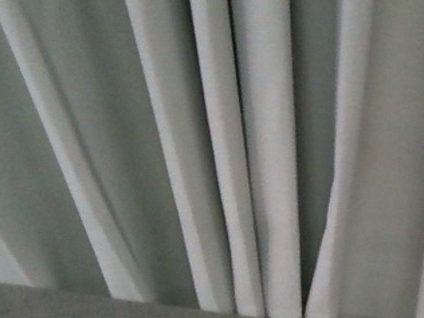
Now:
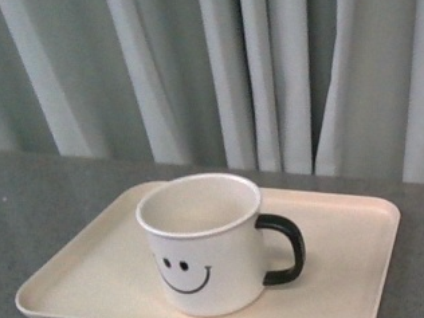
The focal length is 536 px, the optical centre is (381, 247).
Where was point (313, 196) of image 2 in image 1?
out of view
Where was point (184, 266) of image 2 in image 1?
out of view
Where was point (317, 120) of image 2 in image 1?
[309, 264]
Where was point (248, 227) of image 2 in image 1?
out of view
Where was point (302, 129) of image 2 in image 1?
[290, 274]
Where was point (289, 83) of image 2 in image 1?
[273, 227]
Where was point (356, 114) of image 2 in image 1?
[358, 260]
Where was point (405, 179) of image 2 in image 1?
out of view
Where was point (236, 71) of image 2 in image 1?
[207, 209]
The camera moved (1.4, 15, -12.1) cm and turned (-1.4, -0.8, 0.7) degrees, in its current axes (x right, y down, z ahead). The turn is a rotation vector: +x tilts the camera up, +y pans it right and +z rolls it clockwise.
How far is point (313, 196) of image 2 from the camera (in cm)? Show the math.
Same point in image 1: out of view, so can't triangulate
Depth ≈ 58.6 cm
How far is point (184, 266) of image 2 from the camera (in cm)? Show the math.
Same point in image 1: out of view, so can't triangulate
Depth ≈ 39.3 cm
